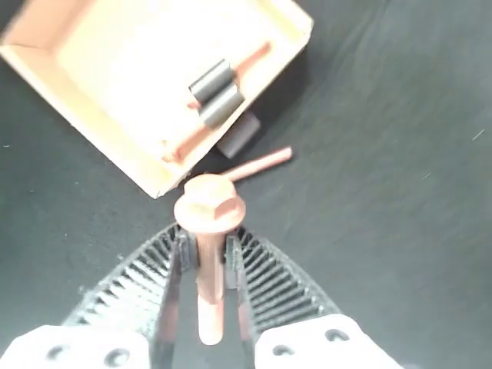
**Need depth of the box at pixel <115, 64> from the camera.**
27.0 cm.

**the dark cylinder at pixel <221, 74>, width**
1.6 cm.

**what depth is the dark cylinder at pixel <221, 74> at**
25.3 cm.

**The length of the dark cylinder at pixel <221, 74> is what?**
3.4 cm.

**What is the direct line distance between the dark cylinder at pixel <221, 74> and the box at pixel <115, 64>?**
8.4 cm.

